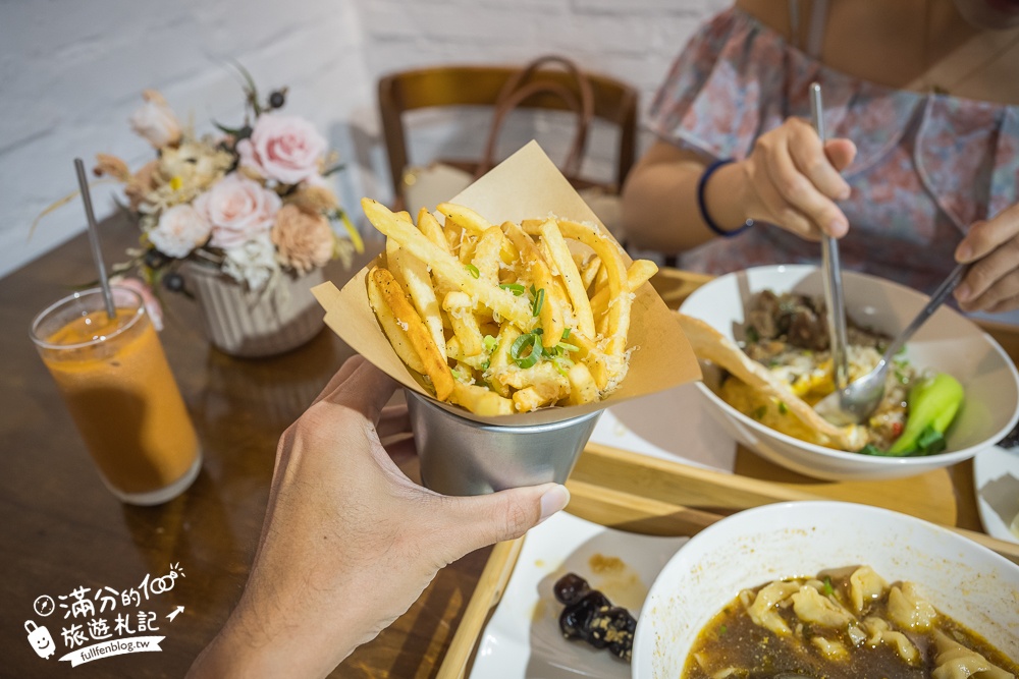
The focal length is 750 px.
(1) For the french fries, is its width over 0.3 meters?
Solution: no
(2) For the glass of iced tea, is its width over 0.1 meters?
Solution: no
(3) Estimate the physical length of the glass of iced tea from the picture. Measure in meters. Roughly is fine.
Solution: 0.13 meters
(4) whats closer to the camera the french fries or the glass of iced tea
Solution: the french fries
